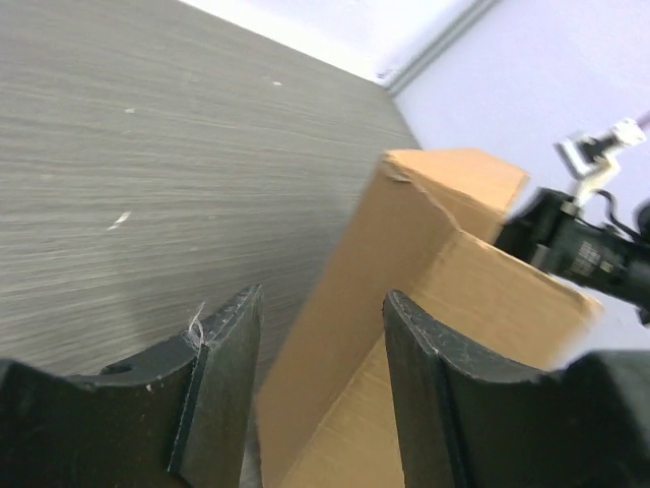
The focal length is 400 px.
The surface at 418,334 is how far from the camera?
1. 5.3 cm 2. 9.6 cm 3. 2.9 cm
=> 2.
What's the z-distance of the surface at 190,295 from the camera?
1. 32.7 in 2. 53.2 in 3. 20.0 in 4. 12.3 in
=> 4.
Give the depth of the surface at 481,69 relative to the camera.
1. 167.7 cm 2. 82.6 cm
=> 2.
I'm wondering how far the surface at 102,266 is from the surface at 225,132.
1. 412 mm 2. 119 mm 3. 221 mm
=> 3.
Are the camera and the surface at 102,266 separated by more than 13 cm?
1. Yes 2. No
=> 1.
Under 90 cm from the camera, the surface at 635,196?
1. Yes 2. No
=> 1.
